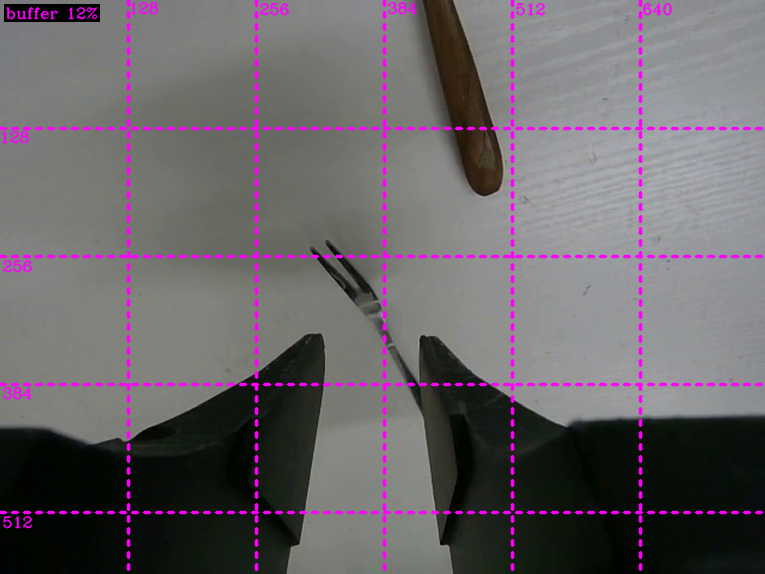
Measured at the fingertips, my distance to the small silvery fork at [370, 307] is 0.034 m.
